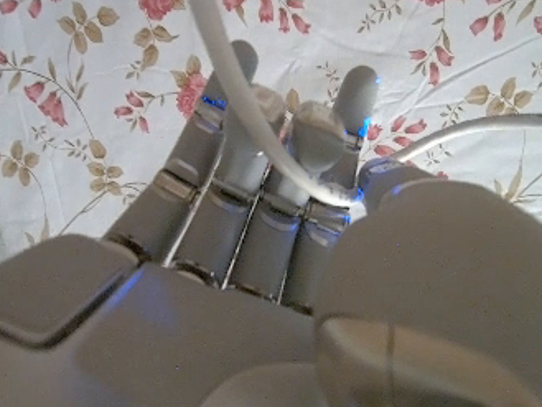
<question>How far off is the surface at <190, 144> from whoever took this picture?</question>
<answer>11.5 cm</answer>
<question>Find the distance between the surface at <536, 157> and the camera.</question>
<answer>43.7 cm</answer>
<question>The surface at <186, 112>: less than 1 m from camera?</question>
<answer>yes</answer>
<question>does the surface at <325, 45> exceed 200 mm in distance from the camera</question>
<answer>yes</answer>
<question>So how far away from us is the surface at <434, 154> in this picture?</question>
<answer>44.2 cm</answer>
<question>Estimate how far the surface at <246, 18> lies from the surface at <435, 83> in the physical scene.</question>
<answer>22.9 cm</answer>
